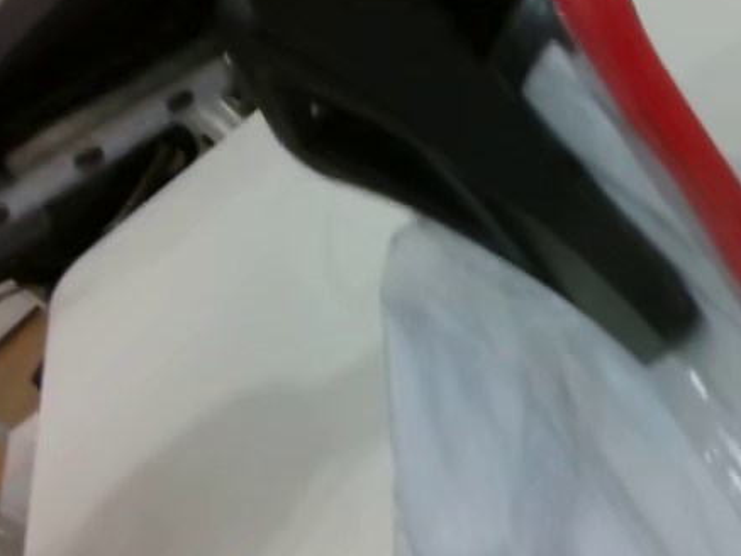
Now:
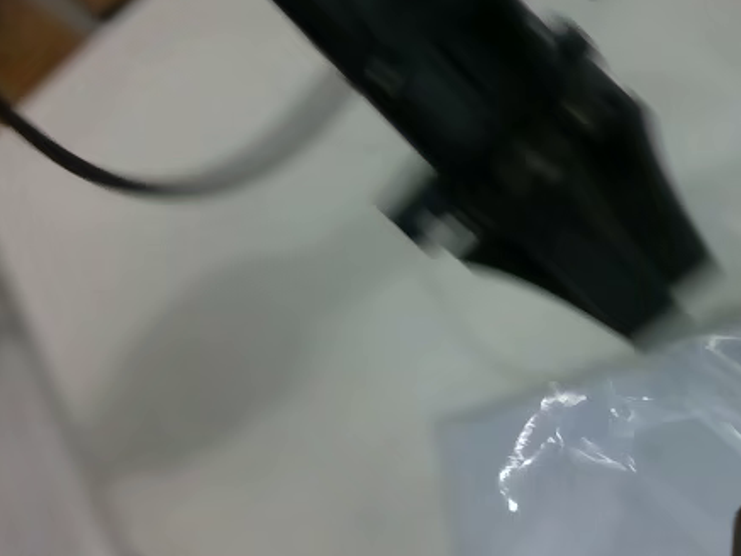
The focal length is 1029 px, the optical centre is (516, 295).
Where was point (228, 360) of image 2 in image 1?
[167, 450]
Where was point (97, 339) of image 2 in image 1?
[53, 419]
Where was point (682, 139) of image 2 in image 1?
out of view
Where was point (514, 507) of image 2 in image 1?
out of view
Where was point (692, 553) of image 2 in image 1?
out of view
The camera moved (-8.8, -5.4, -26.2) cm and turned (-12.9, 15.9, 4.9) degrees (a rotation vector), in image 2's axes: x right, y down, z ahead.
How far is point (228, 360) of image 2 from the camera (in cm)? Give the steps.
In image 1: (167, 450)
Lens distortion: small
With the camera's turn undone = (167, 450) rotated by (12.9, -15.9, -4.9) degrees = (-181, 268)
Parallax in x = -181 - 228 = -409 px
Pixels from centre = -181 - 516 = -697 px
Depth = (focal length * move right - pixels from centre * move ahead) / parallax = (1029 * (-8.8) - (-697) * (-26.2)) / (-409) = (-9055.2 - 18261.4) / (-409) = -27316.6 / (-409) = 66.8 cm
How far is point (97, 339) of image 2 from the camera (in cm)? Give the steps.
In image 1: (53, 419)
Lens distortion: small
With the camera's turn undone = (53, 419) rotated by (12.9, -15.9, -4.9) degrees = (-341, 247)
Parallax in x = -341 - 97 = -438 px
Pixels from centre = -341 - 516 = -857 px
Depth = (focal length * move right - pixels from centre * move ahead) / parallax = (1029 * (-8.8) - (-857) * (-26.2)) / (-438) = (-9055.2 - 22453.4) / (-438) = -31508.6 / (-438) = 71.9 cm
